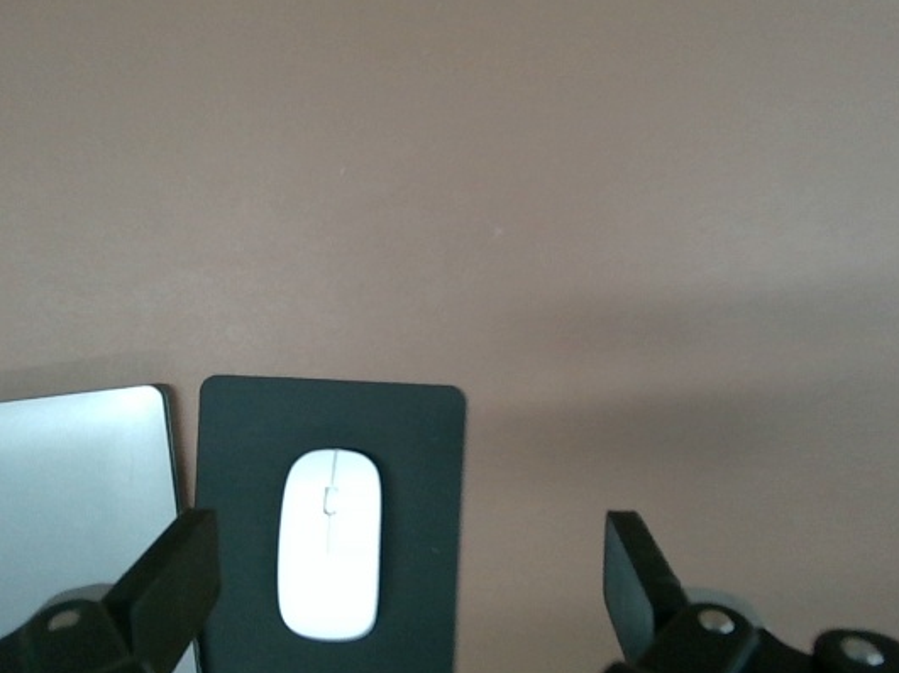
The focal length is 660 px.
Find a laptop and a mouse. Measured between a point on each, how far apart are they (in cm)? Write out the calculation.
Laptop: pixel (33, 469), depth: about 38.7 cm
Mouse: pixel (330, 541), depth: about 38.5 cm
Gap in the image plane: about 18.3 cm
Depth gap = 38.7 - 38.5 = 0.2 cm
Straight-line distance = sqrt(gap in the image plane^2 + depth gap^2) = sqrt(18.3^2 + 0.2^2) = 18.3 cm
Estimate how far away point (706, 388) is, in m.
0.406
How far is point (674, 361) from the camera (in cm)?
40.6
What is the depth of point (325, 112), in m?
0.405
